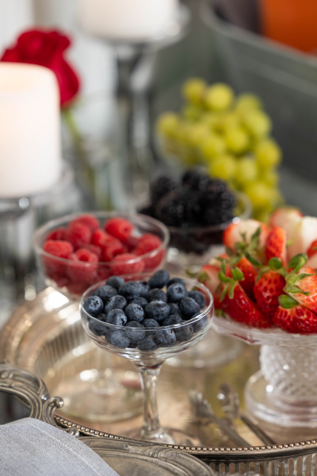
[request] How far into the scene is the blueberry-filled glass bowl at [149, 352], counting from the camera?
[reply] roughly 52.7 cm
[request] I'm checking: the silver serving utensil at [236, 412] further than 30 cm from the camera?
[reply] yes
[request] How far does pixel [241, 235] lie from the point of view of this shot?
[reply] roughly 60.2 cm
